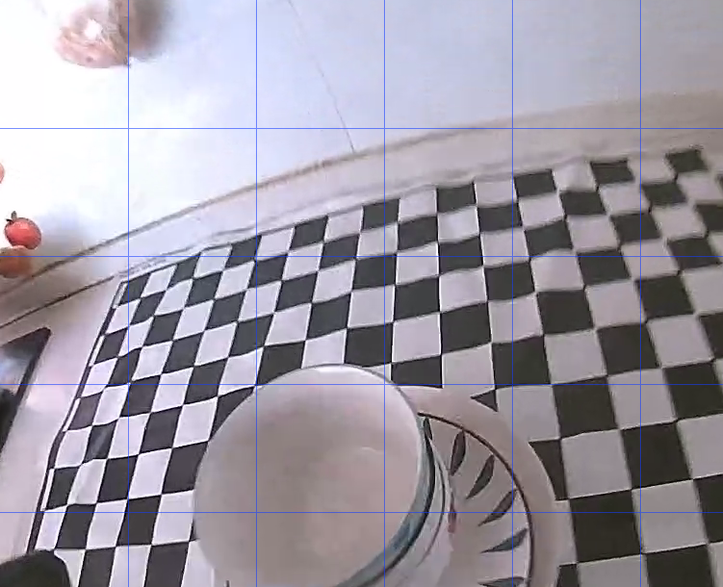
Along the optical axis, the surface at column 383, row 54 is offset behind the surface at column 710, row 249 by 4.7 inches.
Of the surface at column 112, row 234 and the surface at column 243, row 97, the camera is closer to the surface at column 243, row 97.
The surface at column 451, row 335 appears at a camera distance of 17.0 inches.
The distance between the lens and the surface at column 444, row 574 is 11.2 inches.
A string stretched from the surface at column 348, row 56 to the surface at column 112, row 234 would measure 13.9 inches.
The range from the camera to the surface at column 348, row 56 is 20.9 inches.
